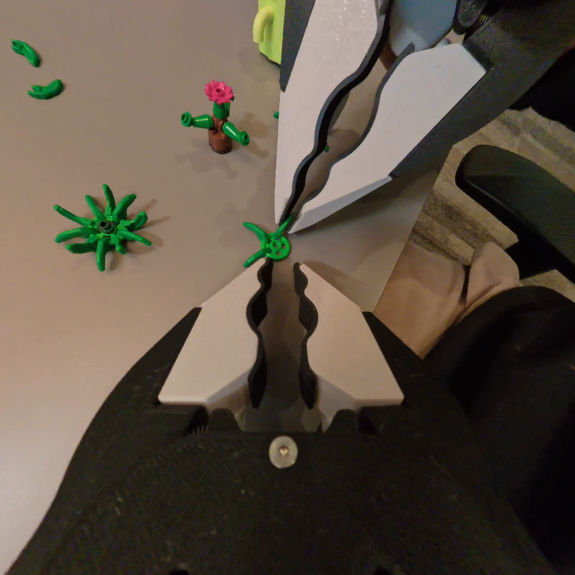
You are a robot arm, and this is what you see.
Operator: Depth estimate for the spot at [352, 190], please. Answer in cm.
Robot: About 11.4cm.
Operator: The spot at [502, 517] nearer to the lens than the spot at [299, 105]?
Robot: Yes.
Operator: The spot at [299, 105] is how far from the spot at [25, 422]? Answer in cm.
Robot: About 18.4cm.
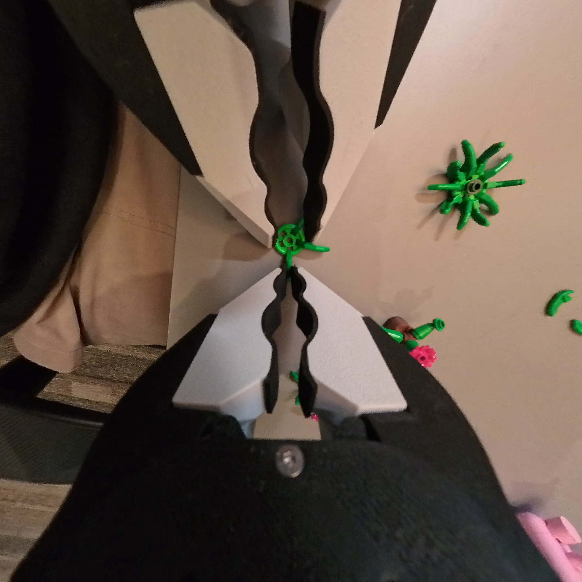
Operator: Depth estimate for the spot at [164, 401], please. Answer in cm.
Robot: About 6.5cm.
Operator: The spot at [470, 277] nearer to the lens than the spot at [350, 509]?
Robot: No.
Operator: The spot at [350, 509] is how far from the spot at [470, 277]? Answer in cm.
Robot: About 16.1cm.
